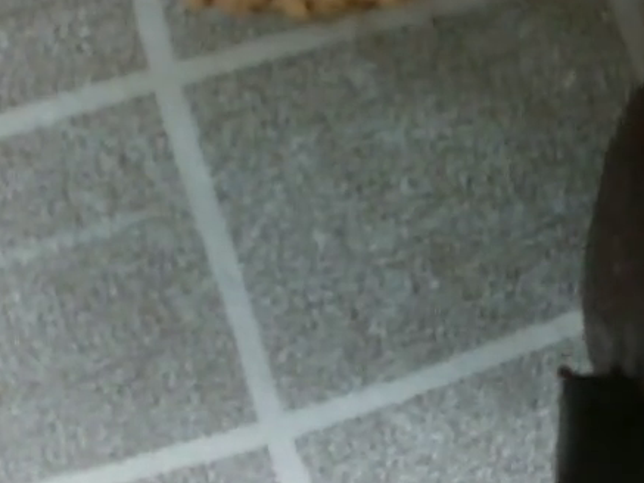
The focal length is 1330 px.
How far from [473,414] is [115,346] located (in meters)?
0.037

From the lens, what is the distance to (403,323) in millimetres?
135

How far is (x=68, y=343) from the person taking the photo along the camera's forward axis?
13.7cm

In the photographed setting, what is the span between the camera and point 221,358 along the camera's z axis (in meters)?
0.137

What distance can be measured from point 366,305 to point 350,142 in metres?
0.017

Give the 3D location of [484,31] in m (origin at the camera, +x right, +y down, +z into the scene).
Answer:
(0.016, -0.021, 0.132)

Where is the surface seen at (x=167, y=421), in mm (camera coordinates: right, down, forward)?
(-15, 18, 137)

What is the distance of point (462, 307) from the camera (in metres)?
0.135

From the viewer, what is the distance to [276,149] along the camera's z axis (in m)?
0.135

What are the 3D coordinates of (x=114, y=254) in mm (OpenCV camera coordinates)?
(-21, 1, 136)

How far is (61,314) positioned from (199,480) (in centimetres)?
2.2

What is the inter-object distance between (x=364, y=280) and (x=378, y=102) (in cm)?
1.8

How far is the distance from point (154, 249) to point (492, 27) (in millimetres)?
41

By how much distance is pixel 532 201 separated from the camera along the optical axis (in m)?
0.133

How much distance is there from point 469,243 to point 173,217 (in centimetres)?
3.0

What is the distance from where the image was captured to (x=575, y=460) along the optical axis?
0.098m

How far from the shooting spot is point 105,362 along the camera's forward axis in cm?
13.7

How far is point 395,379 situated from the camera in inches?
5.35
